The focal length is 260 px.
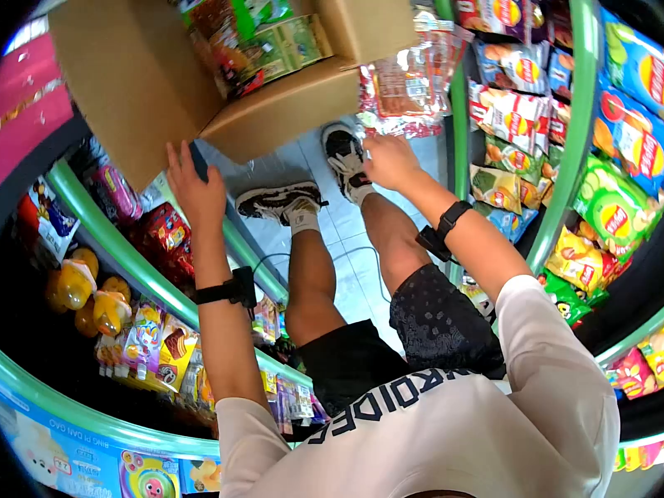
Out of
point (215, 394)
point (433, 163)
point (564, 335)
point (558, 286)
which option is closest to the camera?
point (564, 335)

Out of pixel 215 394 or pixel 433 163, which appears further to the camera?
pixel 433 163

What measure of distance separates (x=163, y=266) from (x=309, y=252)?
1.327 ft

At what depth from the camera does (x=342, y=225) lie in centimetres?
103.4

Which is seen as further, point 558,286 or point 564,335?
point 558,286

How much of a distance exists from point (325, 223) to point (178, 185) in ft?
2.14

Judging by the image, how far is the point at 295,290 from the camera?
0.59 meters

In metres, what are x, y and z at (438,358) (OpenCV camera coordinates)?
(0.184, 0.194, 0.390)

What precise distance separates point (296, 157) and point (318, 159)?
0.07m

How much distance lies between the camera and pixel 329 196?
906mm

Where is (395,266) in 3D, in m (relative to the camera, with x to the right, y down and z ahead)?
(0.115, 0.032, 0.451)

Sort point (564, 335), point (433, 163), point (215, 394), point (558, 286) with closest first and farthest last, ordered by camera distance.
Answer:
1. point (564, 335)
2. point (215, 394)
3. point (558, 286)
4. point (433, 163)

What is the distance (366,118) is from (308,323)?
1.778ft

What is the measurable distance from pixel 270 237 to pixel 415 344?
0.70m

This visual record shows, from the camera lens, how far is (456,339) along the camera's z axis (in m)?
0.38

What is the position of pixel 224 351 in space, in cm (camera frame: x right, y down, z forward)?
(-14.7, 13.9, 30.5)

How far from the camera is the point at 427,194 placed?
0.38 metres

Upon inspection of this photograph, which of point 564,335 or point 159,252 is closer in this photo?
point 564,335

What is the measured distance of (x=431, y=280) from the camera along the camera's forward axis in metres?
0.43

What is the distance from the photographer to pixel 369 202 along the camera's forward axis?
661 mm

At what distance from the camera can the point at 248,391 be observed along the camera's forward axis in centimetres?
29.9

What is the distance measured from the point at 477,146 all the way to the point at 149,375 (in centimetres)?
102.7

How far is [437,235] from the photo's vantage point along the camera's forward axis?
392mm
